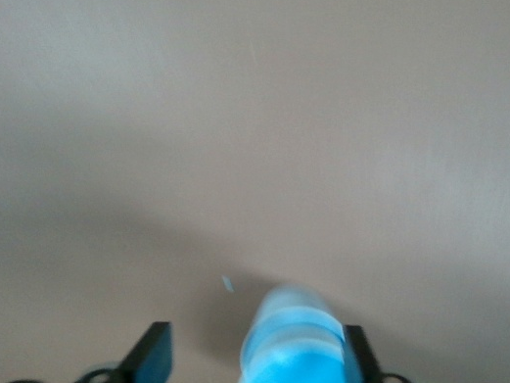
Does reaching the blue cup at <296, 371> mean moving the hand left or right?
right
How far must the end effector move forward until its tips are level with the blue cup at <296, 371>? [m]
0.031
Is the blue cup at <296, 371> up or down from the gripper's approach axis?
down
